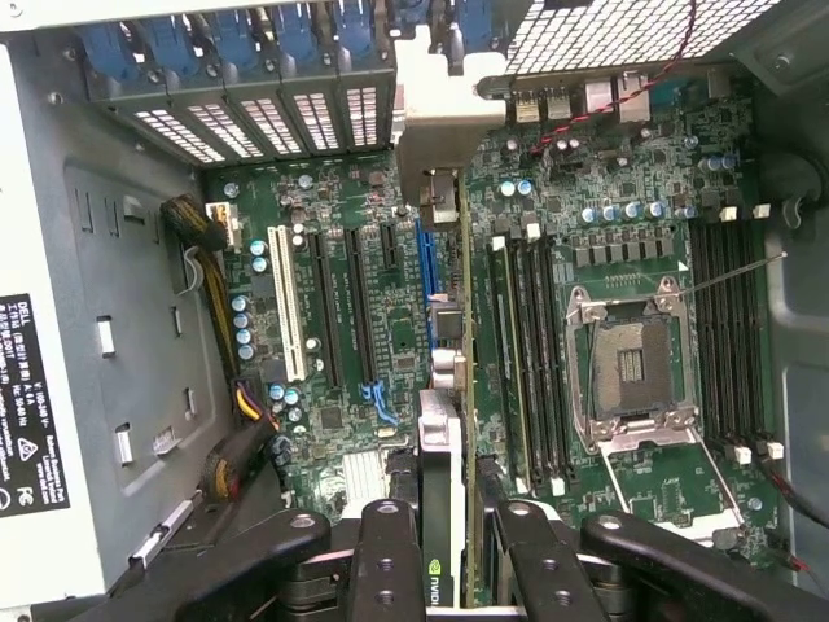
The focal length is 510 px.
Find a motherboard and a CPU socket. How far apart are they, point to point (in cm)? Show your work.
Motherboard: at (619, 385), depth ~ 30.7 cm
CPU socket: at (628, 344), depth ~ 30.6 cm
Gap in the image plane ~ 2.6 cm
Depth gap = 30.7 - 30.6 = 0.1 cm
Distance = sqrt(gap in the image plane**2 + depth gap**2) = sqrt(2.6**2 + 0.1**2) = 2.6 cm
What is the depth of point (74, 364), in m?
0.153
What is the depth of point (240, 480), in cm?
23.7
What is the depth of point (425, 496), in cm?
13.2
